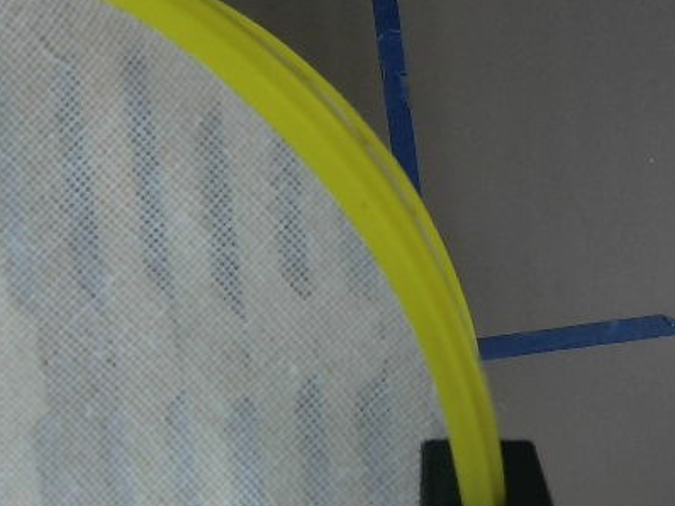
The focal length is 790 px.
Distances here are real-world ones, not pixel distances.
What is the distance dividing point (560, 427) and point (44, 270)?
246mm

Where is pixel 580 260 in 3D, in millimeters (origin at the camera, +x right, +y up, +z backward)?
(103, -3, -326)

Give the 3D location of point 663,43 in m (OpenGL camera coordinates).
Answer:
(0.133, 0.085, -0.306)

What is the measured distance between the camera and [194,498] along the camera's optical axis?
0.560 ft

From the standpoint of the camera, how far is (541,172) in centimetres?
32.0

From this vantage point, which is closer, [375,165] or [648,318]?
[375,165]

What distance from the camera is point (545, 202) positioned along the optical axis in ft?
1.056

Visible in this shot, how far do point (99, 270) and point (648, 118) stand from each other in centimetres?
23.8

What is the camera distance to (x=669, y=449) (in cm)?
34.0

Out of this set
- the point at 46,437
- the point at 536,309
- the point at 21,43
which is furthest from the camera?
the point at 536,309

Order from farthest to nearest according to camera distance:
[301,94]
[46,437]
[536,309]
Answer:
[536,309]
[46,437]
[301,94]

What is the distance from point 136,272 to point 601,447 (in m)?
0.251

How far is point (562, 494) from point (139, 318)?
24.7cm

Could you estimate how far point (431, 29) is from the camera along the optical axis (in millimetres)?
311

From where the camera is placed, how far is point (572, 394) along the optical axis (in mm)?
337

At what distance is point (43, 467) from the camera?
0.174 m

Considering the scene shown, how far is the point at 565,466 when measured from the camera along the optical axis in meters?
0.344

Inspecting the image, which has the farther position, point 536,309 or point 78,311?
point 536,309

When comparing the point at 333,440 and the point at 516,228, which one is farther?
the point at 516,228

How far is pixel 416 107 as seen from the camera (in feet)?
1.042

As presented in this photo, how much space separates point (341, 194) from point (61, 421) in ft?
0.285

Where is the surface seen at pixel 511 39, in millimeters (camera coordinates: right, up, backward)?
(70, 86, -310)
